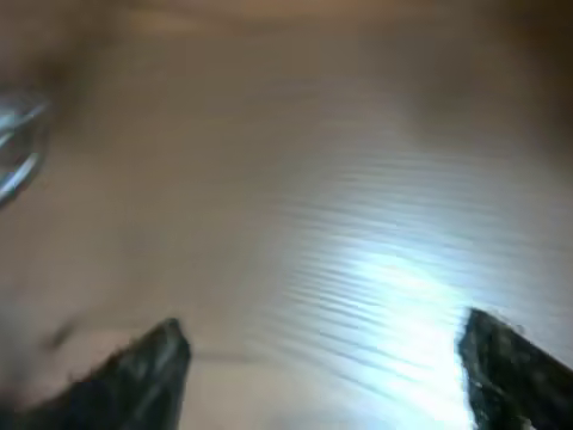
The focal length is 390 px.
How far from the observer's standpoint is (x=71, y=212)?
0.29 metres

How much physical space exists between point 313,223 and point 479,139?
0.271ft

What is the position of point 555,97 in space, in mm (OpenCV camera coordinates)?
(91, -40, 124)

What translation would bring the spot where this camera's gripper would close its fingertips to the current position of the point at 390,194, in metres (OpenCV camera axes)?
(0.038, -0.043, 0.069)

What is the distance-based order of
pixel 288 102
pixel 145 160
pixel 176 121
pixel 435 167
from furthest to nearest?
1. pixel 145 160
2. pixel 176 121
3. pixel 288 102
4. pixel 435 167

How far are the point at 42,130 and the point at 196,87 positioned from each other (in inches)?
5.91

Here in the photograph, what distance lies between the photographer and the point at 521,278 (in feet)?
0.47

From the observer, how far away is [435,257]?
6.30 inches

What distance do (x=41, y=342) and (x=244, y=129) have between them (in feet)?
1.05

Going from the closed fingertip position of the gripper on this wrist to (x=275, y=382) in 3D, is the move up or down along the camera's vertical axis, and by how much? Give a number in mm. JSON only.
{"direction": "down", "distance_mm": 64}

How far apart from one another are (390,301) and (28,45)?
282mm

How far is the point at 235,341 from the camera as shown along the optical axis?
238 mm

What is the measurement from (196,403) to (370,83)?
0.792 ft

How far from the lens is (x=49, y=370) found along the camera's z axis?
0.39 m

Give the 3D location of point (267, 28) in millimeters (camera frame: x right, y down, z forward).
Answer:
(-8, -84, 173)

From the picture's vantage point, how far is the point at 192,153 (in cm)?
21.6

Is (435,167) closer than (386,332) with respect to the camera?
Yes

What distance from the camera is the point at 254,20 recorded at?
0.18 m

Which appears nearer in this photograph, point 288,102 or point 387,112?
point 387,112

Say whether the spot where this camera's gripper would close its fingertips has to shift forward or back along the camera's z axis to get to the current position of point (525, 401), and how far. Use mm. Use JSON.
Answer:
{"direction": "back", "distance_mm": 32}

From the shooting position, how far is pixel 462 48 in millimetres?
135

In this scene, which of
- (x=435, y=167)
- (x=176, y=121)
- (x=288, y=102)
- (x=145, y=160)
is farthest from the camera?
(x=145, y=160)

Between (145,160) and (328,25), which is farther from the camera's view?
(145,160)

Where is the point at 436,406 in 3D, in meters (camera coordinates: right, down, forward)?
(0.071, 0.091, 0.177)

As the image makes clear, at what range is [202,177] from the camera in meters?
0.22

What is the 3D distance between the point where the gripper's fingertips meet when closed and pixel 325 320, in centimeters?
10.7

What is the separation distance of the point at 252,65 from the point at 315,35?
35 millimetres
